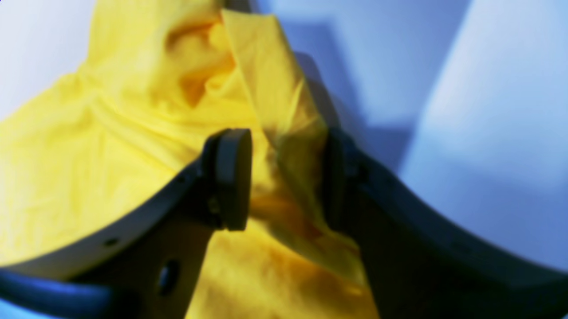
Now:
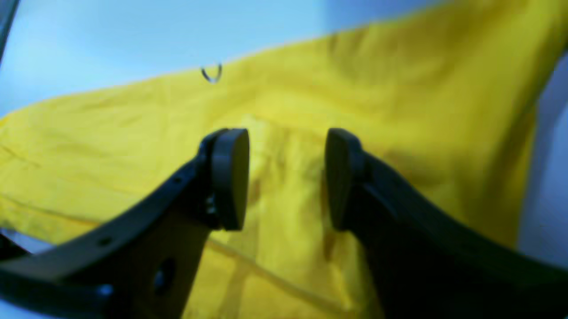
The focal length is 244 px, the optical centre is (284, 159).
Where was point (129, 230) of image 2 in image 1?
on the gripper
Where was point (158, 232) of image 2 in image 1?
on the gripper
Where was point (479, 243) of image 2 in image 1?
on the gripper
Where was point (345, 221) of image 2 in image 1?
on the gripper
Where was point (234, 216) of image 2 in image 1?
on the gripper
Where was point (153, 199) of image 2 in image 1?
on the gripper
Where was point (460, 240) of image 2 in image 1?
on the gripper
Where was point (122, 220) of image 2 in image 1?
on the gripper
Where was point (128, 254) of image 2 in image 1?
on the gripper
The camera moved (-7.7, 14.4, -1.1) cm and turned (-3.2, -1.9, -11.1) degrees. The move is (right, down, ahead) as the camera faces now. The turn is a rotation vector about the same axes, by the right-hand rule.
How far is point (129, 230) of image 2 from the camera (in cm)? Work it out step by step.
Same point in image 1: it moves with the camera, so can't triangulate
Depth by eye ~ 5.9 cm
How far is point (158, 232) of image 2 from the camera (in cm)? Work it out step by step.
Same point in image 1: it moves with the camera, so can't triangulate
Depth by eye ~ 6.3 cm
